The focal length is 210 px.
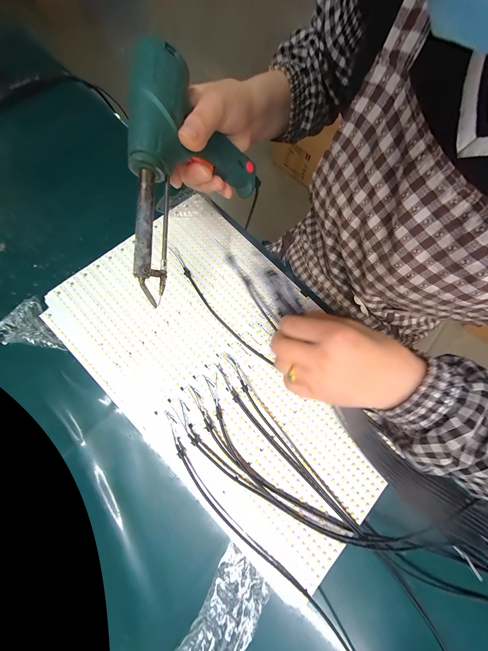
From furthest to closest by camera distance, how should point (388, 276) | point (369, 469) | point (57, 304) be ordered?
point (57, 304)
point (369, 469)
point (388, 276)

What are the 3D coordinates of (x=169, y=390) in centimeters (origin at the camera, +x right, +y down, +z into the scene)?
(-8.3, 7.2, 23.2)

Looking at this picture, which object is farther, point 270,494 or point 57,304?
point 57,304

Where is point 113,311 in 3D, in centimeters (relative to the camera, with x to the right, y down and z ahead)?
(-15.8, -1.6, 25.0)

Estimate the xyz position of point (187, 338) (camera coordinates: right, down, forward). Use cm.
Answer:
(-6.7, 1.6, 24.8)

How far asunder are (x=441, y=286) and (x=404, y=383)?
0.290ft

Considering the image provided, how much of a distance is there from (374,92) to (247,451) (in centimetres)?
33.6

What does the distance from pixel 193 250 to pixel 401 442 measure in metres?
0.310

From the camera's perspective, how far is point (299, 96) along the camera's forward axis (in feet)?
0.860

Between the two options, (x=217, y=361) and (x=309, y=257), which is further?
(x=309, y=257)

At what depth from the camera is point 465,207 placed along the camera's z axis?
146 millimetres

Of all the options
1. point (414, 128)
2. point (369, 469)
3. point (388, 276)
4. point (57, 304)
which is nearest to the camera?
point (414, 128)

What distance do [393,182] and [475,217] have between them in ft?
0.215

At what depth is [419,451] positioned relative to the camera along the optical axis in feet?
0.544

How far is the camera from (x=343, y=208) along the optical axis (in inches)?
8.24

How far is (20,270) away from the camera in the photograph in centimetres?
27.8

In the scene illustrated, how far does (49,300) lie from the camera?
252 mm

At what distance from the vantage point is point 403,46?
142mm

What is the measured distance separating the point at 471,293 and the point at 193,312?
260 millimetres

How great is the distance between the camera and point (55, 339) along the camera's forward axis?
254 millimetres

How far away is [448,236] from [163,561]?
0.389m

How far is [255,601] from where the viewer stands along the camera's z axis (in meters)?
0.203

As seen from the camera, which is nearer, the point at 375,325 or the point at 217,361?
the point at 217,361
